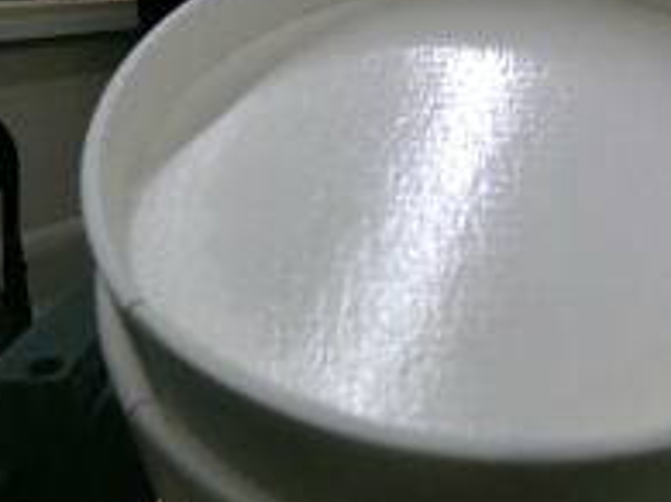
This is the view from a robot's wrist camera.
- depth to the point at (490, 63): 10.2 centimeters
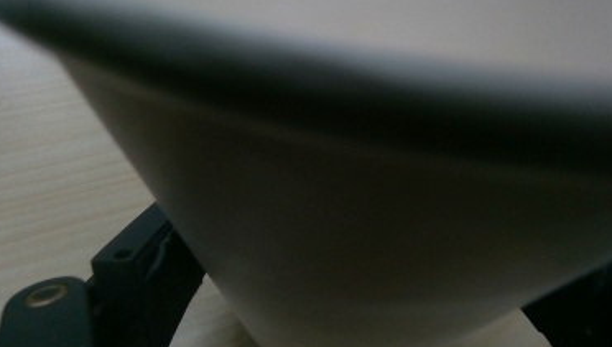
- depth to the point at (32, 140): 16.4 centimeters
